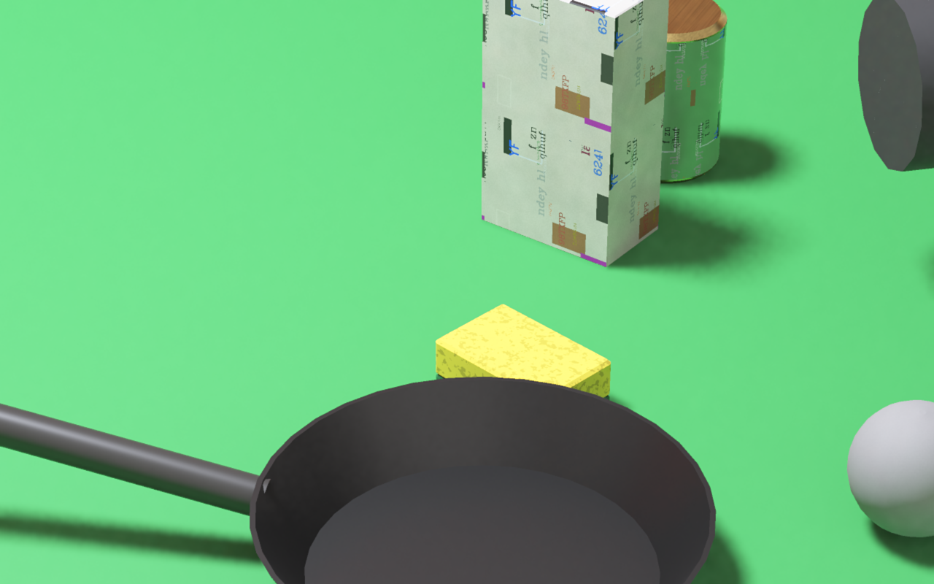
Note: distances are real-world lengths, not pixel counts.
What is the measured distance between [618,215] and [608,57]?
0.114 m

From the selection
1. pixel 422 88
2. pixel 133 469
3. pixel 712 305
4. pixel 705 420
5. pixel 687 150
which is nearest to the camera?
pixel 133 469

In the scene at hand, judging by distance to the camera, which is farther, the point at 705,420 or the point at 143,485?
the point at 705,420

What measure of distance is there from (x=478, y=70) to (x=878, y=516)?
1.947ft

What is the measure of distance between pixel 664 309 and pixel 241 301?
0.848ft

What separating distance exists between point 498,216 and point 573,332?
0.132m

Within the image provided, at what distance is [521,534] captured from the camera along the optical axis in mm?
1374

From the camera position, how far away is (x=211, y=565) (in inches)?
53.46

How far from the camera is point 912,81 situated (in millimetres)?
1479

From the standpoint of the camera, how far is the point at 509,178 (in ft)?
5.342

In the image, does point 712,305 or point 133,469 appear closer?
point 133,469

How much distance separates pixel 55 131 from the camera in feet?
5.776

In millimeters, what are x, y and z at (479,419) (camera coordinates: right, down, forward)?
(7, 70, 1426)

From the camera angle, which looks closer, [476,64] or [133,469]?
[133,469]

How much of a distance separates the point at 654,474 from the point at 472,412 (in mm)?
112

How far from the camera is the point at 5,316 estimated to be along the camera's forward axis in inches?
61.51

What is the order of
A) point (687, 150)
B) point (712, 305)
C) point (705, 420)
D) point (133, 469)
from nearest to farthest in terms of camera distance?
point (133, 469) → point (705, 420) → point (712, 305) → point (687, 150)

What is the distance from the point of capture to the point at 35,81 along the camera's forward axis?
182.2 cm

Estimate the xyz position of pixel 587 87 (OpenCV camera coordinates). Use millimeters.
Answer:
(73, -123, 1555)

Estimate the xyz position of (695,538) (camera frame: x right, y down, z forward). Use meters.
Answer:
(0.117, 0.126, 1.324)

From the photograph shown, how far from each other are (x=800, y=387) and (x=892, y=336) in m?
0.082

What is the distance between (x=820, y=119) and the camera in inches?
69.94

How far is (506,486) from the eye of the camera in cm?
141.0
